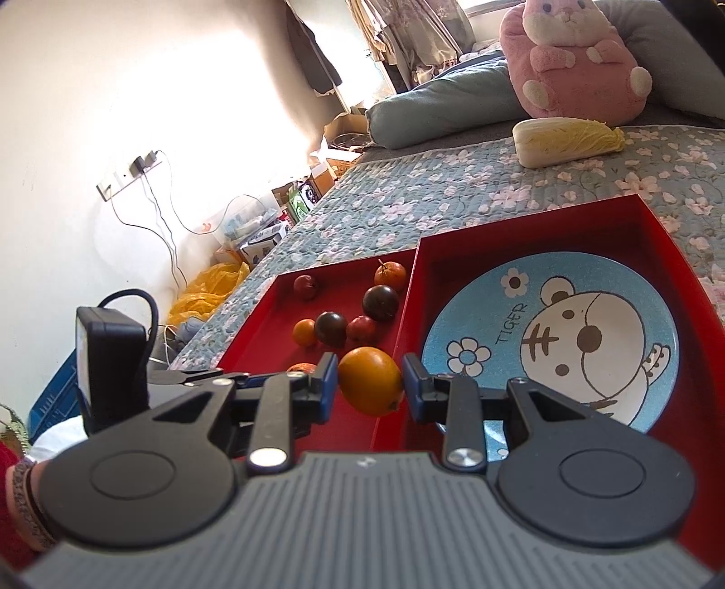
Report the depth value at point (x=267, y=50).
1.79 meters.
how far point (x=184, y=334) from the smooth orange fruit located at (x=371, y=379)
1.17 meters.
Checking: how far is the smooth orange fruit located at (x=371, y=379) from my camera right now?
0.14 meters.
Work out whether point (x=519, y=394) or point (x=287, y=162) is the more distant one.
Point (x=287, y=162).
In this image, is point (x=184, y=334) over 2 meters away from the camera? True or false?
False.
